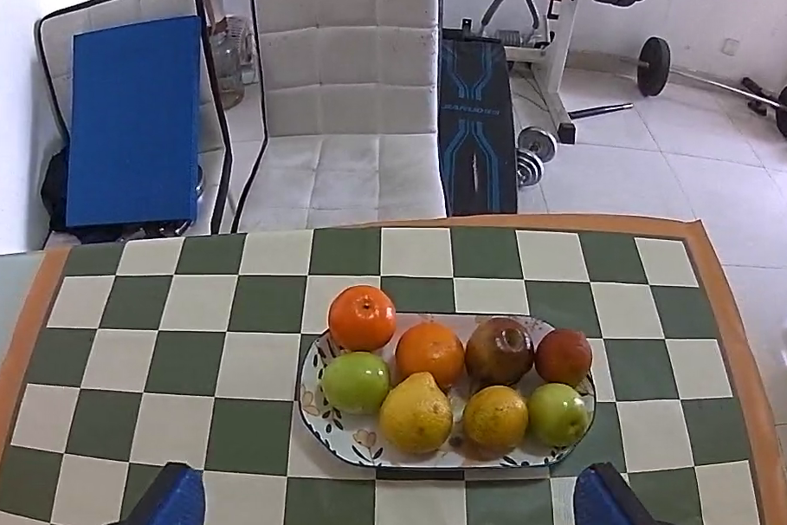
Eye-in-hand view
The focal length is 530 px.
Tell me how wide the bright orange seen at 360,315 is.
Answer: About 2.4 inches across.
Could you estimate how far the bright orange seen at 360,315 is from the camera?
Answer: 18.6 inches.
